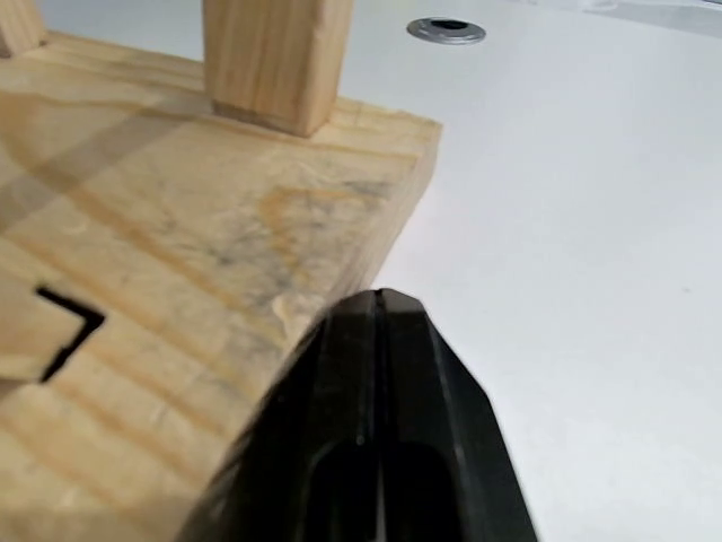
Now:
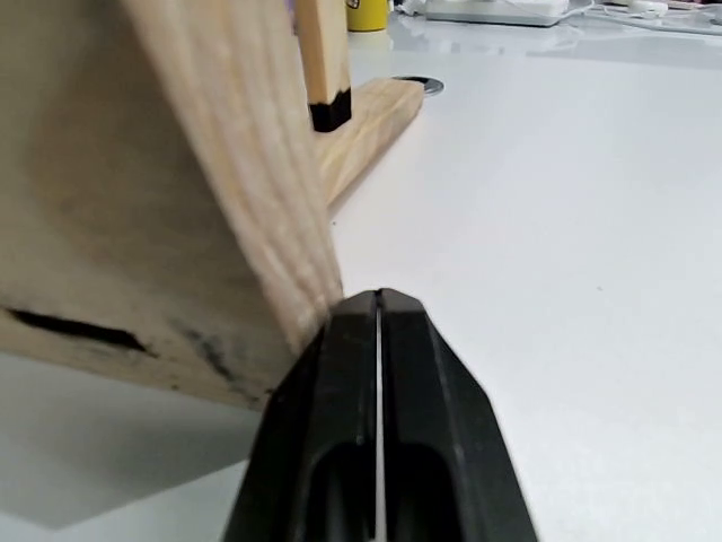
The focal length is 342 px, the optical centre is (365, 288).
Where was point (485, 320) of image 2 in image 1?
[537, 312]
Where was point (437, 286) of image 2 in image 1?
[478, 267]
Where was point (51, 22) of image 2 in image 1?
out of view
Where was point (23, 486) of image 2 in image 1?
out of view
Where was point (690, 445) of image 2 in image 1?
out of view
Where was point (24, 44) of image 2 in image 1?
out of view
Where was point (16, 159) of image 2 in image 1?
out of view
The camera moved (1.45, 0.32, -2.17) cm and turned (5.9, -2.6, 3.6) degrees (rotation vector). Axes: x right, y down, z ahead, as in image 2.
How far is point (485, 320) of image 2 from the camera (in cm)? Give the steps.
Match in image 1: (537, 312)
Lens distortion: small
With the camera's turn undone = (537, 312) rotated by (-5.9, 2.6, -3.6) degrees = (561, 337)
Disparity in x = 561 − 485 = 76 px
Pixels from centre = 561 − 365 = 196 px
Depth = (focal length × move right − pixels from centre × move ahead) ÷ disparity = (342 × 1.45 − 196 × (-2.17)) ÷ 76 = (495.9 − (-425.32)) ÷ 76 = 921.22 ÷ 76 = 12.1 cm
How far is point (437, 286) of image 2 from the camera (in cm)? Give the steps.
Match in image 1: (478, 267)
Lens distortion: small
With the camera's turn undone = (478, 267) rotated by (-5.9, 2.6, -3.6) degrees = (495, 295)
Disparity in x = 495 − 437 = 58 px
Pixels from centre = 495 − 365 = 130 px
Depth = (focal length × move right − pixels from centre × move ahead) ÷ disparity = (342 × 1.45 − 130 × (-2.17)) ÷ 58 = (495.9 − (-282.1)) ÷ 58 = 778 ÷ 58 = 13.4 cm
